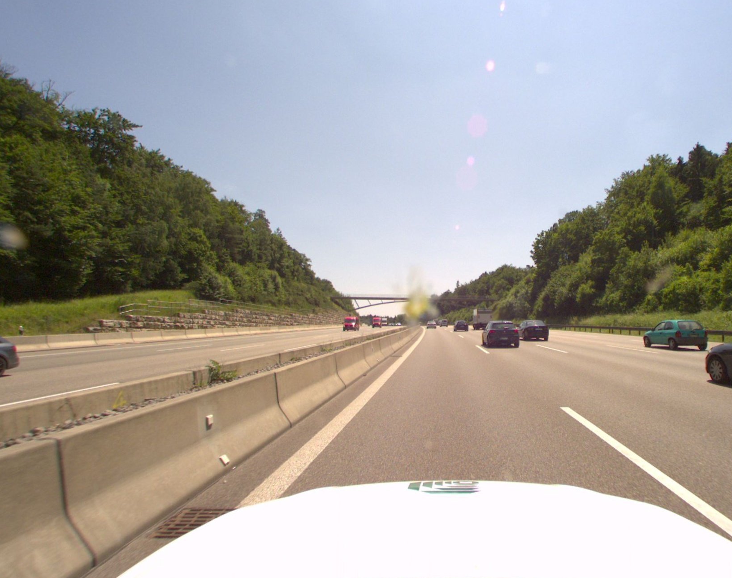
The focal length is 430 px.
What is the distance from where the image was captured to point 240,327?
2481 inches

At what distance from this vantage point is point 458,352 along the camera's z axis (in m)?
19.1

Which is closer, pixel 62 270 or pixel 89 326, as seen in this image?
pixel 89 326

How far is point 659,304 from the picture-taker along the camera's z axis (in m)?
41.6

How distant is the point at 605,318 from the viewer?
51.3 metres

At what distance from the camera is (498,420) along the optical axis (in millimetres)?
6122

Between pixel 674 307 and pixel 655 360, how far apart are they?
1280 inches

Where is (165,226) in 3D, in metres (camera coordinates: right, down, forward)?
(-25.56, -7.89, 63.56)

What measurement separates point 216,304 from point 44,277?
21.3m

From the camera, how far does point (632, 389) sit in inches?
322

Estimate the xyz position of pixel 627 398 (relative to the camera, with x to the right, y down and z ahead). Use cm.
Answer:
(490, 201, 730)

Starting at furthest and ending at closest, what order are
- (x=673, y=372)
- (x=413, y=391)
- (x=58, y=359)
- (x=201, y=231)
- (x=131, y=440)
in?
(x=201, y=231) > (x=58, y=359) > (x=673, y=372) > (x=413, y=391) > (x=131, y=440)

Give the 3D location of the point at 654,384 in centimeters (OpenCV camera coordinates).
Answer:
(649, 210, 872)

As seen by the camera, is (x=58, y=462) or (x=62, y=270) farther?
(x=62, y=270)

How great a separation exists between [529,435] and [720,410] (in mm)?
3603

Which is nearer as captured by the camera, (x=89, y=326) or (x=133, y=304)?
(x=89, y=326)

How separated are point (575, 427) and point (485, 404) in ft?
6.43

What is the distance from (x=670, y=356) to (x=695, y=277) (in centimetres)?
3064

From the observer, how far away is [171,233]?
69.7 meters

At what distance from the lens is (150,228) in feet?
204

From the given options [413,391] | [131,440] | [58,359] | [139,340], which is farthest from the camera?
[139,340]

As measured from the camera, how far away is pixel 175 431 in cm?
417

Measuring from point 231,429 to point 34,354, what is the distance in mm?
13728
